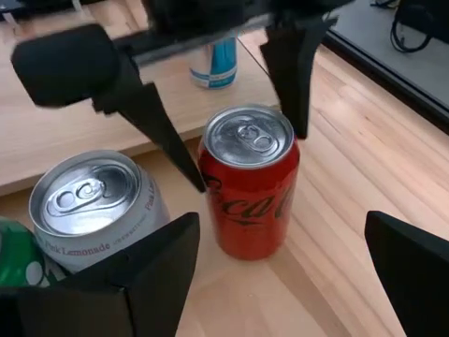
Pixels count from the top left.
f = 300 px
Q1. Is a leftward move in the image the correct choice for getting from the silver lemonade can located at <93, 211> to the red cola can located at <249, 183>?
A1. no

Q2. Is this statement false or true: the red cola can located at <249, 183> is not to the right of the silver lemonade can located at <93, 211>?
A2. false

